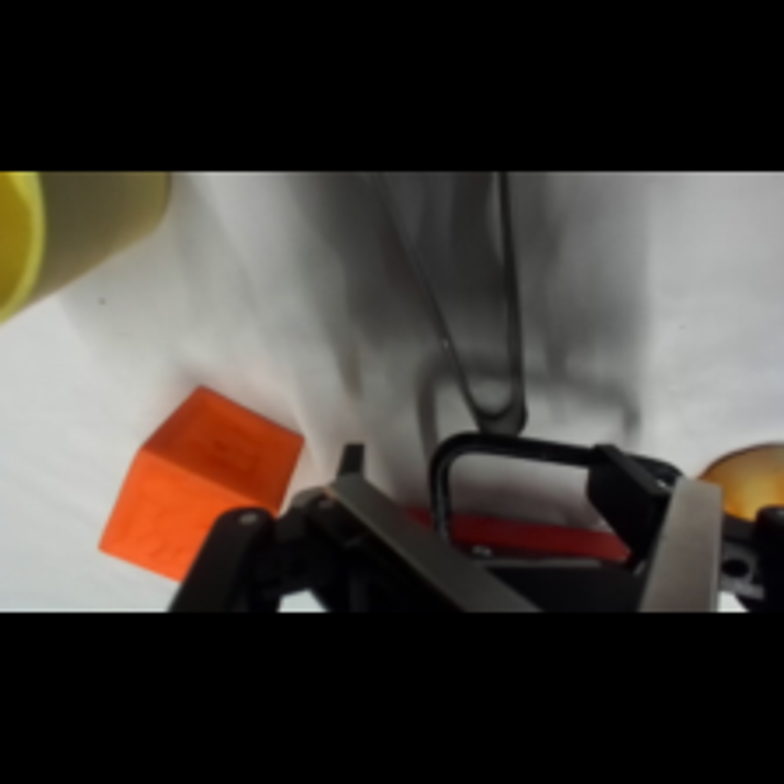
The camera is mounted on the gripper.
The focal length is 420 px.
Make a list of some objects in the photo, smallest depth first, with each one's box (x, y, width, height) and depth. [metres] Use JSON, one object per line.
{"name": "yellow cup", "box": [0, 172, 172, 150], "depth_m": 0.094}
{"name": "orange cube", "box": [102, 388, 202, 193], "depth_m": 0.168}
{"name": "black metal tongs", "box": [374, 172, 154, 266], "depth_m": 0.197}
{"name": "orange round object", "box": [700, 444, 84, 78], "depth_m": 0.200}
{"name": "red object", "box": [410, 511, 220, 53], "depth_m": 0.218}

